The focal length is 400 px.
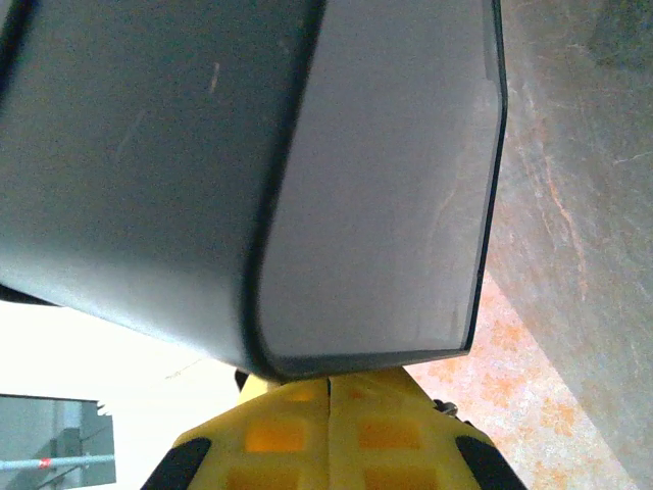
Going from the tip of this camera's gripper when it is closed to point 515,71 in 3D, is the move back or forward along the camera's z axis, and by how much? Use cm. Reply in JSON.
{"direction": "forward", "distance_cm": 12.4}

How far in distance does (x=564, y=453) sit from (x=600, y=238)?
53.5 cm

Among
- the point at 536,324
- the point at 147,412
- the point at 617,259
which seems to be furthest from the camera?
the point at 147,412

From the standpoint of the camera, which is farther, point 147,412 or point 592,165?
point 147,412

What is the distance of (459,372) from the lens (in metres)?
0.71

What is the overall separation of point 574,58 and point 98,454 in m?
2.77

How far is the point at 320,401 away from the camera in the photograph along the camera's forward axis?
7.6 cm

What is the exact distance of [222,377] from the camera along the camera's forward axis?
0.90 m

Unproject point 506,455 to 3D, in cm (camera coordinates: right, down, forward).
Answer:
(28.1, 34.2, 63.1)

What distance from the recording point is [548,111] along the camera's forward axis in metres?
0.21

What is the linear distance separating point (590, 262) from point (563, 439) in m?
0.49

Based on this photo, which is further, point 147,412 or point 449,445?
point 147,412

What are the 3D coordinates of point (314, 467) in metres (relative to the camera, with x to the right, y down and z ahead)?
(-0.002, 0.033, 0.057)

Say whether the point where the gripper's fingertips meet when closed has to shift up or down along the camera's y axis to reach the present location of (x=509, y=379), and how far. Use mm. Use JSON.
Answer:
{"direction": "down", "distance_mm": 198}

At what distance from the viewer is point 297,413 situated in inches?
2.85

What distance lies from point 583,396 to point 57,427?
9.167 feet

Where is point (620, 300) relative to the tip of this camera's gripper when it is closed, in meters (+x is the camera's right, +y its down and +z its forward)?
(0.182, 0.002, 0.154)

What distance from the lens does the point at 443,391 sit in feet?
2.32

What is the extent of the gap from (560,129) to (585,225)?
0.07m

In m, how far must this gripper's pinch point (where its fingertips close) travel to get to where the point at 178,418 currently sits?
0.95

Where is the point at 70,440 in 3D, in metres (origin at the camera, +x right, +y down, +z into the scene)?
(-1.505, 1.151, 2.288)

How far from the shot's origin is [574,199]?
234mm

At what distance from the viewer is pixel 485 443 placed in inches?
2.46

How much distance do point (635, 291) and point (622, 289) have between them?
0.047 feet

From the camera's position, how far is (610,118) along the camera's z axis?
163 mm

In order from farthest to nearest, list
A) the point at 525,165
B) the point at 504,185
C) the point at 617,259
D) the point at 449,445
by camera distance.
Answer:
1. the point at 504,185
2. the point at 525,165
3. the point at 617,259
4. the point at 449,445

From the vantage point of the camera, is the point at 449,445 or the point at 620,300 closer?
the point at 449,445
